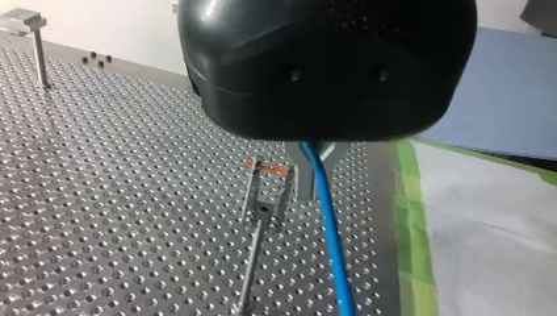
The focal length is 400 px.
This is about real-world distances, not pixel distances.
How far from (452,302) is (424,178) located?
9.46 inches

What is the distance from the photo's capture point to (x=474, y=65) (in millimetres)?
949

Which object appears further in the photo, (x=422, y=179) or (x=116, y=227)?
(x=422, y=179)

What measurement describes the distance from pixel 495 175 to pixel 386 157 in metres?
0.20

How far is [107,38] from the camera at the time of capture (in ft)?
3.71

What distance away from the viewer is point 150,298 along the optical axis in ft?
1.18

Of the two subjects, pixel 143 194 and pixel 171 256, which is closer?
pixel 171 256

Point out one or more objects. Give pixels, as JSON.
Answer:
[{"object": "blue cable", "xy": [331, 242]}, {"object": "clip post", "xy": [262, 203]}]

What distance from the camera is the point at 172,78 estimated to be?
732 mm

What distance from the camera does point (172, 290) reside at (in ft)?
1.22

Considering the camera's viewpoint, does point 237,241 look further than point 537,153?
No

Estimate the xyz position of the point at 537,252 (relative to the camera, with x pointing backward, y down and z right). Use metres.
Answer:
(-0.561, 0.114, 0.357)

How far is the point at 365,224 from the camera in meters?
0.51

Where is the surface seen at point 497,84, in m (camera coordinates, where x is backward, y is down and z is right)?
(-0.899, -0.191, 0.480)

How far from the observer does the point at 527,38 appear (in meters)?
1.05

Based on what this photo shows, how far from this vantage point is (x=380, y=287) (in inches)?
16.77

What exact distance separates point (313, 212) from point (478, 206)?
27.8 centimetres

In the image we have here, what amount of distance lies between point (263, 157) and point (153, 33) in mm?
764
